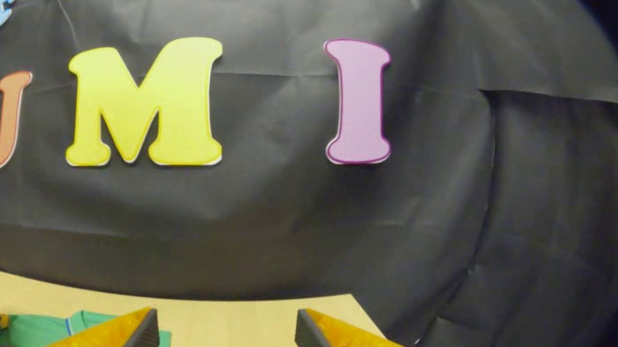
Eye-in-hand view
Question: What's the z-distance of the surface at (324, 221) from the camera (cm)?
Answer: 61.8 centimetres.

Question: Tell me the distance from the camera to the surface at (398, 228). Report lengths in cm.
Answer: 67.1 centimetres.

Question: Tell me which of the surface at (359, 268) and the surface at (108, 96) sits nearer to the lens.
Answer: The surface at (108, 96).

Question: Estimate the distance that separates the surface at (398, 228) and the surface at (185, 37). Report lengths in cm.
Answer: 70.8 centimetres.

Question: Please tell me the depth of the surface at (136, 281) as seen from the camera. Report lengths in cm.
Answer: 51.2 centimetres.

Question: distance camera the surface at (185, 37)
Report lengths in cm.
Answer: 51.2 centimetres.

